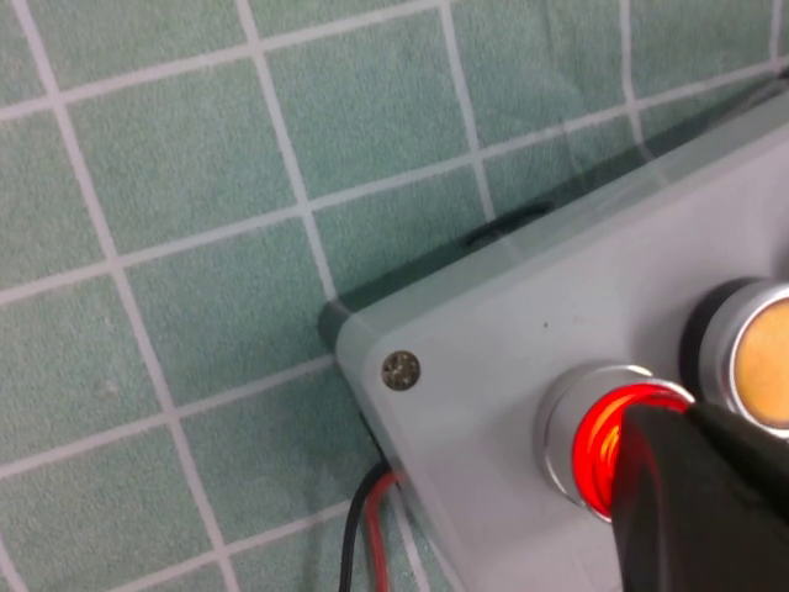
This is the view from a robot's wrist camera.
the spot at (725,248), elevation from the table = 67 mm
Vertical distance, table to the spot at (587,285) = 64 mm
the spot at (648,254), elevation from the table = 65 mm
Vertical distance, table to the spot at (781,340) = 74 mm
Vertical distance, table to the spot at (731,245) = 67 mm
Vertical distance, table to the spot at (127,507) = 0 mm
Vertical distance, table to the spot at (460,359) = 65 mm
